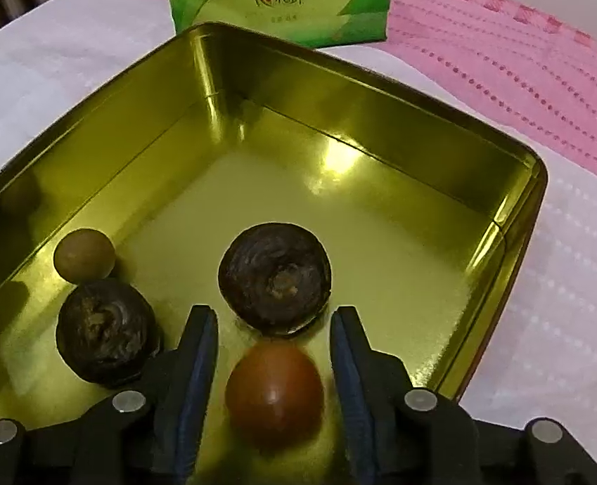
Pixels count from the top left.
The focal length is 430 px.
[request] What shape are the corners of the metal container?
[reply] The corners are rounded.
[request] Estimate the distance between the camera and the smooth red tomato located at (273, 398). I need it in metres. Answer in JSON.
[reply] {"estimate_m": 0.122}
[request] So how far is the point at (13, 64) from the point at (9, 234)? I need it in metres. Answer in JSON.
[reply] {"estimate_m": 0.193}
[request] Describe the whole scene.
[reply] A shiny gold-colored metal tray sits on a white and pink cloth, with part of a green package behind it. Inside are two dark, wrinkled round items, a small brown ball and a smooth reddish round item. Two black gripper fingers reach in from the bottom, one on either side of the reddish item.
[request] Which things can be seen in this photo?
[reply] There is a shiny gold tray holding a reddish round item, two dark wrinkled round items and a small brown ball, along with black gripper fingers, a green package and pink and white cloth.
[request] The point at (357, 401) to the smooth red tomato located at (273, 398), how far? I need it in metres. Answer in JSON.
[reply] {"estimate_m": 0.042}
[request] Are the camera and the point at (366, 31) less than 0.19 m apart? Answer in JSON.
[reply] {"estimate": false}
